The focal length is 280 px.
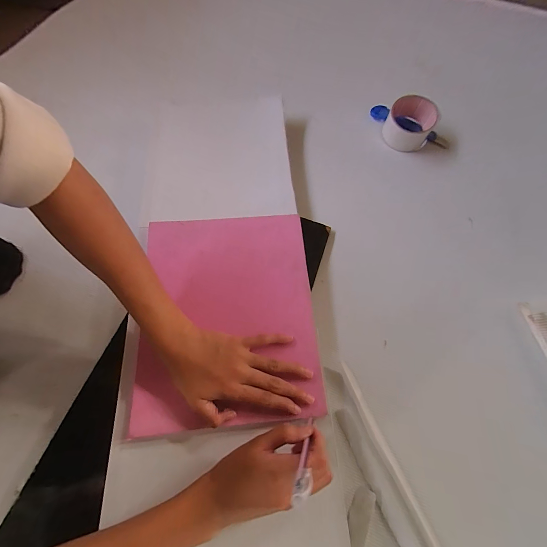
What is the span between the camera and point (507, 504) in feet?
1.03

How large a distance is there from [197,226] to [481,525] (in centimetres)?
49.6

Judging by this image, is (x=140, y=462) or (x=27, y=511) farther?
(x=27, y=511)

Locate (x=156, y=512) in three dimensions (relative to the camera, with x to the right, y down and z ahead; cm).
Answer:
(-10.2, 20.9, 24.2)

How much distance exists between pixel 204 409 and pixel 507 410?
389 millimetres

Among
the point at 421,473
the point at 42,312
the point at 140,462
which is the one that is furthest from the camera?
the point at 42,312

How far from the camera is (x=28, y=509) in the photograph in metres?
0.39

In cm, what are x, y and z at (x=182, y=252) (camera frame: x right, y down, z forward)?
(-12.7, -3.0, 38.6)

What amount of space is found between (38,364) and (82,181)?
0.26 m

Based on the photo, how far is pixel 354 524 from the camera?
294 millimetres

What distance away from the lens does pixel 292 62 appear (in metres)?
1.11

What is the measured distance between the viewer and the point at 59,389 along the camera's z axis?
0.35 metres

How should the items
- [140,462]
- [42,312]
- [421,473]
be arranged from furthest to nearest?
1. [42,312]
2. [421,473]
3. [140,462]

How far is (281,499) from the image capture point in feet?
0.76

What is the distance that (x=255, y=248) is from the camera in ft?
1.26

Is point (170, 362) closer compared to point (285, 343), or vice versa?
point (170, 362)

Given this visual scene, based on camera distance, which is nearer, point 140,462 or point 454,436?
point 140,462

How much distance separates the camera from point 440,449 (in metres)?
0.35

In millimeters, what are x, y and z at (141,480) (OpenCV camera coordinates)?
(-138, 217, 290)

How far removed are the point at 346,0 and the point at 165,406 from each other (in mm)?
1134

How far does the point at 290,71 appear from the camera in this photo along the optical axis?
3.772 feet

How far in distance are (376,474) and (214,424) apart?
19.7 centimetres

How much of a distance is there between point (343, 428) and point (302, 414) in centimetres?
6.5
